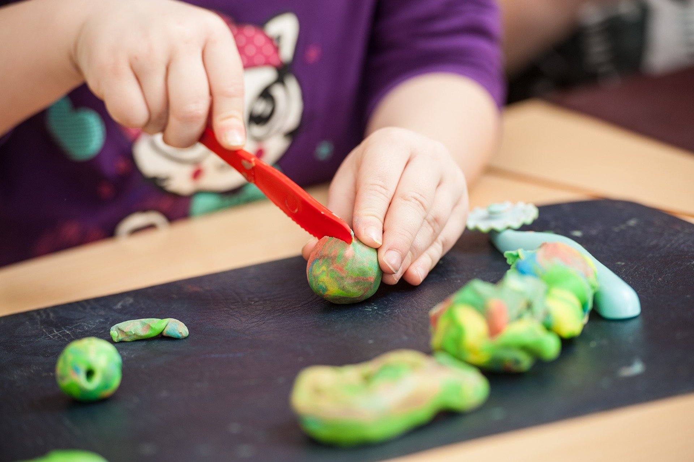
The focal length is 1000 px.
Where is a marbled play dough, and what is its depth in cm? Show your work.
Location: (384, 395)
Edge pixels: (294, 409), (486, 380)
Apparent span = √((486 − 294)² + (409 − 380)²) = 194 px
Real span ≈ 6.2 cm
Depth = focal length × real span ÷ apparent span = 1000 × 6.2 ÷ 194 = 32.0 cm
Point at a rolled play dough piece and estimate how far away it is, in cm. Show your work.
Location: (148, 329)
Edge pixels: (110, 332), (187, 327)
Apparent span = √((187 − 110)² + (332 − 327)²) = 77 px
Real span ≈ 3.1 cm
Depth = focal length × real span ÷ apparent span = 1000 × 3.1 ÷ 77 = 40.3 cm
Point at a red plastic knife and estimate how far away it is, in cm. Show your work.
Location: (283, 191)
Edge pixels: (202, 133), (351, 242)
Apparent span = √((351 − 202)² + (242 − 133)²) = 185 px
Real span ≈ 7.7 cm
Depth = focal length × real span ÷ apparent span = 1000 × 7.7 ÷ 185 = 41.6 cm
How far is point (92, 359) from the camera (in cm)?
35.3
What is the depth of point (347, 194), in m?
0.453
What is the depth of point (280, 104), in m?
0.602
